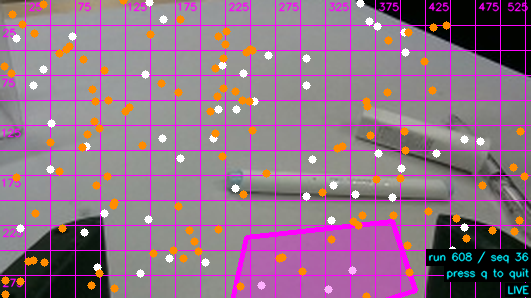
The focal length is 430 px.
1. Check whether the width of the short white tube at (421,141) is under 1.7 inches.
Yes.
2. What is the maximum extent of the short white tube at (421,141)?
~3.5 inches.
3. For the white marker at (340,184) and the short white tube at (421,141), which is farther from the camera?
The short white tube.
